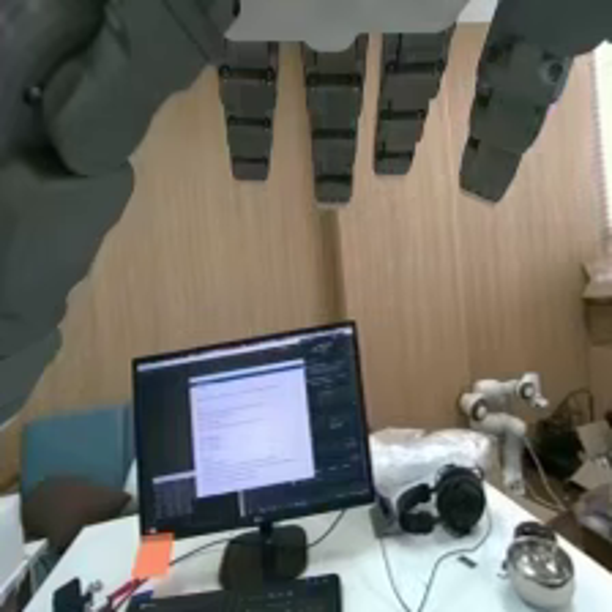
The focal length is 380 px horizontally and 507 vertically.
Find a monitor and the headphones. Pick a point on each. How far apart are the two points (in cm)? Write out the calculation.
Monitor: pixel (260, 433), depth ≈ 88.3 cm
Headphones: pixel (460, 498), depth ≈ 87.1 cm
Offset in the image plane ≈ 48.1 cm
Depth offset = 88.3 − 87.1 = 1.2 cm
Distance = √(offset in the image plane² + depth offset²) = √(48.1² + 1.2²) = 48.1 cm
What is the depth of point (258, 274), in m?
2.59
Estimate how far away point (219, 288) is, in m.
2.55
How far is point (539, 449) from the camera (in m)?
2.76
